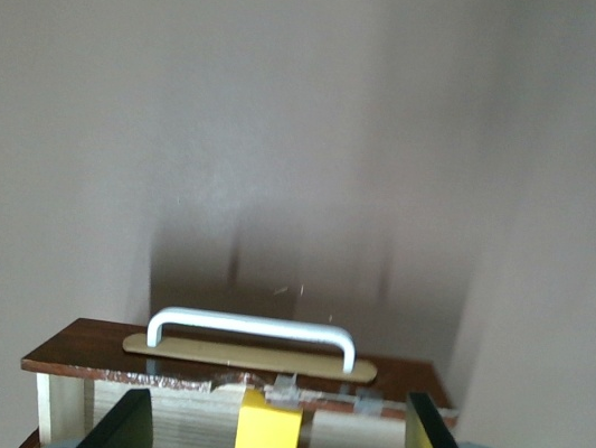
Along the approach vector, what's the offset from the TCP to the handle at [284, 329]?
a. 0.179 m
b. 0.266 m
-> a
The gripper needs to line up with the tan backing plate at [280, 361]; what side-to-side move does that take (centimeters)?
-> 1.3 cm left
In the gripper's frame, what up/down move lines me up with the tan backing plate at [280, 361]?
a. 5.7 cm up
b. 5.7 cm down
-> b
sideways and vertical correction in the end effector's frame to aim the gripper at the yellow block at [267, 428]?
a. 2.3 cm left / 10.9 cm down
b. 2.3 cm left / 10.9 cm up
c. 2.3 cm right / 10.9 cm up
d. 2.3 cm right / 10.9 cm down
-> a
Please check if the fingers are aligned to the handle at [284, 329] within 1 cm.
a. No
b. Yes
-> a
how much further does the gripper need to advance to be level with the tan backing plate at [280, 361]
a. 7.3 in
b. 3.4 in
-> a
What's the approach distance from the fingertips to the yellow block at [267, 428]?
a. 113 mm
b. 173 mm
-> b
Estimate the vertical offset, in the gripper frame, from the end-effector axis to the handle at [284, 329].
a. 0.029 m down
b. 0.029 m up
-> a
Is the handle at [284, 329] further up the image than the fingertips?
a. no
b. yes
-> b
